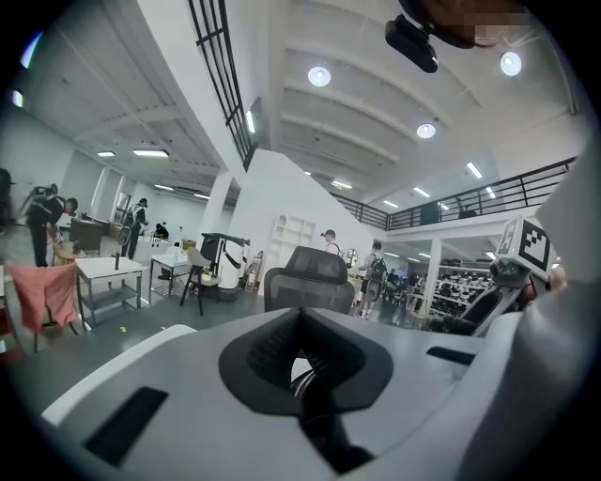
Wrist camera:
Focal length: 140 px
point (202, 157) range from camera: 261.2 centimetres
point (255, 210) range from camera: 342.9 centimetres
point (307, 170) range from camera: 679.4 centimetres
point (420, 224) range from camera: 382.1 centimetres
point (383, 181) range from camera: 575.4 centimetres
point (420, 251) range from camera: 424.2 centimetres
